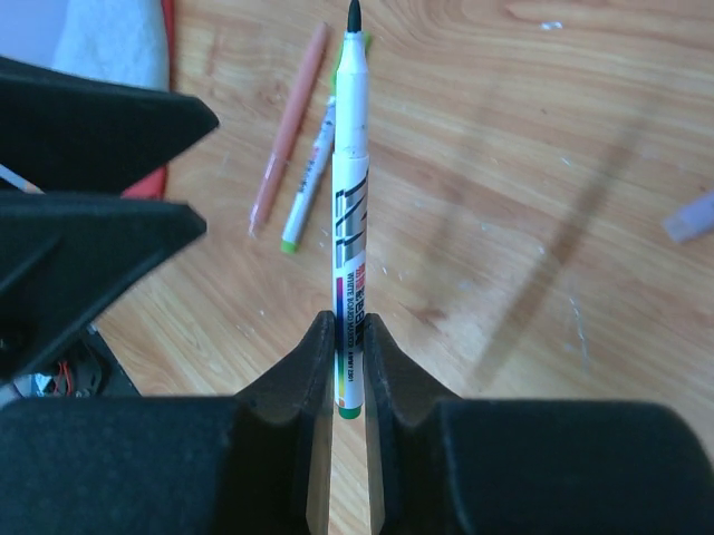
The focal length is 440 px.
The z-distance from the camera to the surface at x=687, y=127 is 0.167 m.
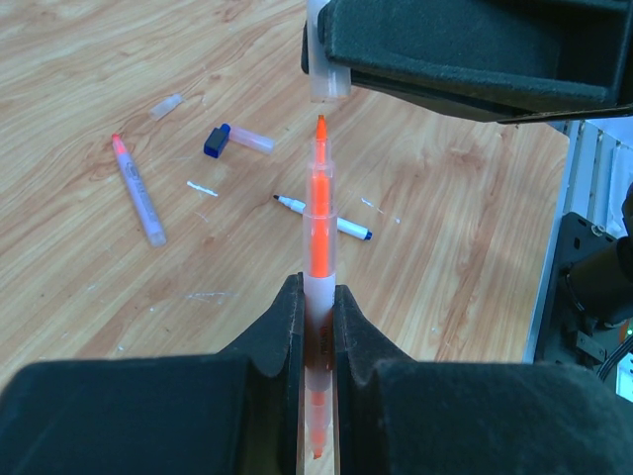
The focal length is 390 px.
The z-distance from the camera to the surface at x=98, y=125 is 0.310 m.
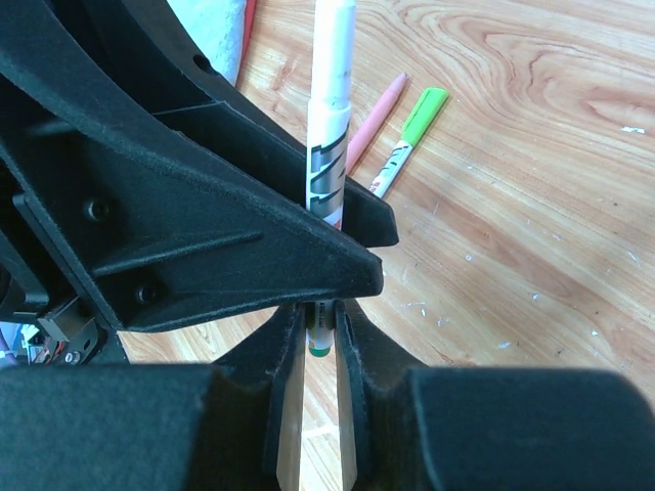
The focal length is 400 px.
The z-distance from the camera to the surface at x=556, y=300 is 0.197 m.
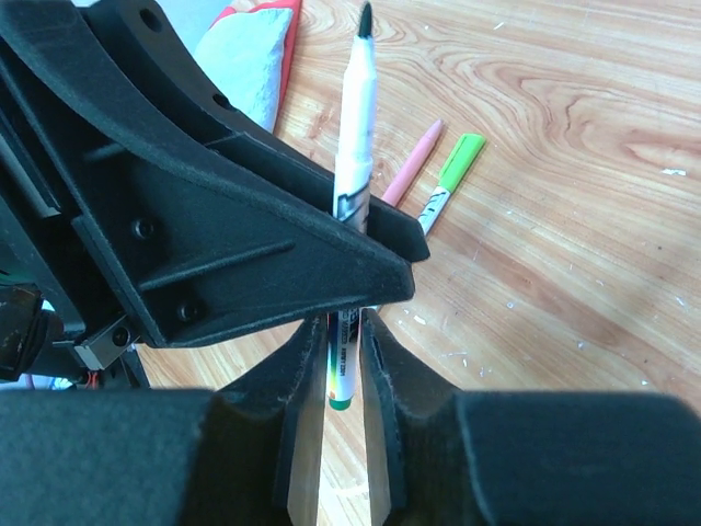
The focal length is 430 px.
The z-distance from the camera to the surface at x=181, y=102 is 0.124 m.
